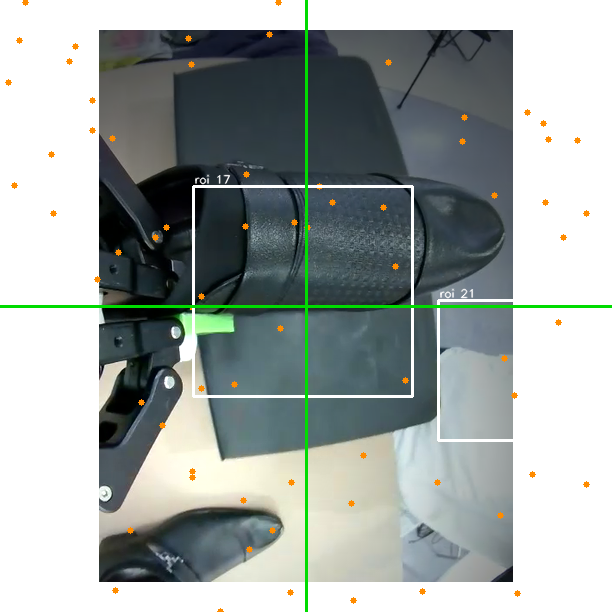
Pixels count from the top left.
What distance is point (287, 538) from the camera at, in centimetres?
37.7 centimeters.

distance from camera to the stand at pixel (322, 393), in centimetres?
30.9 centimeters.

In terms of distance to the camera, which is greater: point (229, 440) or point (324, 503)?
Point (324, 503).

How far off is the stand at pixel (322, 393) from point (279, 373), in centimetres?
4.9 centimeters.

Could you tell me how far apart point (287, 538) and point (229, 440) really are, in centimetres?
22.7 centimeters.

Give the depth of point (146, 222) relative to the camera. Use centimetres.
9.5 centimeters.

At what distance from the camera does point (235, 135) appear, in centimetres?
29.6 centimeters.

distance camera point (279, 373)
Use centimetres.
30.4 centimeters.

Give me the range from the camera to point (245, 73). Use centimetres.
29.5 centimeters.

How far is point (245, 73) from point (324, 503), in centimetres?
58.1 centimeters.

